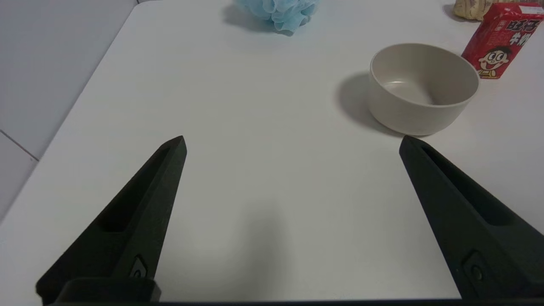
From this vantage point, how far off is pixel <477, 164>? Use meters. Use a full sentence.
Looking through the camera, pixel <477, 164> is about 0.288 meters away.
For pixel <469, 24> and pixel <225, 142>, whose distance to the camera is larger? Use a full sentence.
In this photo, of pixel <469, 24> and pixel <225, 142>, the more distant one is pixel <469, 24>.
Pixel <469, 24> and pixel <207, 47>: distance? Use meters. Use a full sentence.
The segment joining pixel <469, 24> and pixel <207, 47> has a length of 0.443 meters.
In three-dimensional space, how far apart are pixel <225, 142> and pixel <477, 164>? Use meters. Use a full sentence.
Taking depth into account, pixel <225, 142> and pixel <477, 164> are 0.274 meters apart.
